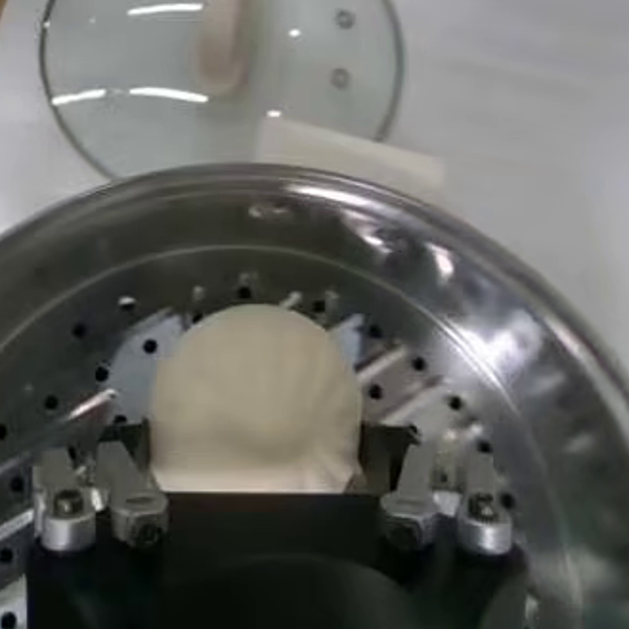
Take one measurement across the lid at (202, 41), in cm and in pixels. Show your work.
Physical size ~ 29.2 cm
Endpoints: (36, 65), (396, 14)
Size in the image = sqrt((396 - 36)**2 + (65 - 14)**2) = 364 px
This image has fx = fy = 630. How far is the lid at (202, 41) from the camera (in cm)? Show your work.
Depth = focal length * physical size / size in the image = 630 * 29.2 / 364 = 50.5 cm
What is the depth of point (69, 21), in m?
0.498
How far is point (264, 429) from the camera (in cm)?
22.8
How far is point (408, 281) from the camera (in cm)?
25.7
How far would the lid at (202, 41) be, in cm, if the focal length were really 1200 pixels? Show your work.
Depth = focal length * physical size / size in the image = 1200 * 29.2 / 364 = 96.3 cm
